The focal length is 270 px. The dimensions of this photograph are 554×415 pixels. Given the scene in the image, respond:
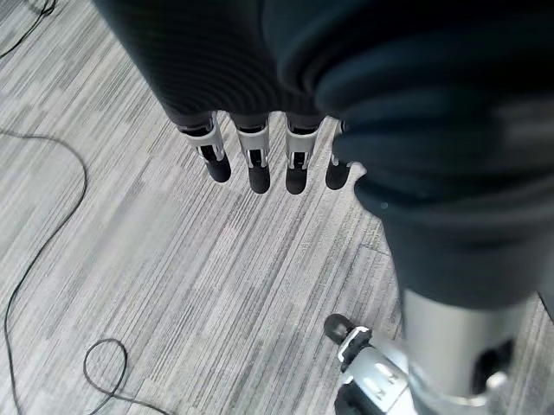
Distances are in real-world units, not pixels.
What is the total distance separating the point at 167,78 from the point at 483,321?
4.96 inches

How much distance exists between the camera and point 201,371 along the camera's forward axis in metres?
0.542

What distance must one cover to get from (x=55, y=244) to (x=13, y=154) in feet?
1.052

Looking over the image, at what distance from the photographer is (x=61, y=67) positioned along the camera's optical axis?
80.6 cm

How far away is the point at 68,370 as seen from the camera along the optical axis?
56.8 centimetres

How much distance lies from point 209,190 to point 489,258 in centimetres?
63.4

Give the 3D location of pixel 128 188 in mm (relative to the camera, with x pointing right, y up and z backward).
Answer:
(-383, 89, -670)

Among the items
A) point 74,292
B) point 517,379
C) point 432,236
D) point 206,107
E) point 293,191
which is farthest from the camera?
point 74,292

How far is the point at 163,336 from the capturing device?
22.31 inches

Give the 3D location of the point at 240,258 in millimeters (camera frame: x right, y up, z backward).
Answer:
(-94, -76, -595)

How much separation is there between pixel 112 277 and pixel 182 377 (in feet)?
0.885

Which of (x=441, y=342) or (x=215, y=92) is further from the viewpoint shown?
(x=441, y=342)

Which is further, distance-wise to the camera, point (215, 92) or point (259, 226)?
point (259, 226)

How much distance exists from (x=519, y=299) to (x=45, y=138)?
3.313ft

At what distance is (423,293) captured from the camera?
0.086 m

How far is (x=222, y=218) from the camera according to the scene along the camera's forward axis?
2.051 feet

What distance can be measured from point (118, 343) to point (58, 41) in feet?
3.095

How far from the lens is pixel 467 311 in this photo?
0.088 meters

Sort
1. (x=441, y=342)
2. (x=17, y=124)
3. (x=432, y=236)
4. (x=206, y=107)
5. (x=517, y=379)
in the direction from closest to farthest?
(x=432, y=236) < (x=206, y=107) < (x=441, y=342) < (x=517, y=379) < (x=17, y=124)

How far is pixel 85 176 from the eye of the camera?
2.267 feet

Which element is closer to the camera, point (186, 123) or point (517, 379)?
point (186, 123)

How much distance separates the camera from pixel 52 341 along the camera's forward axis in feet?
1.929

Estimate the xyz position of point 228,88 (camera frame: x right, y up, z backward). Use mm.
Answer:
(-15, 37, -73)
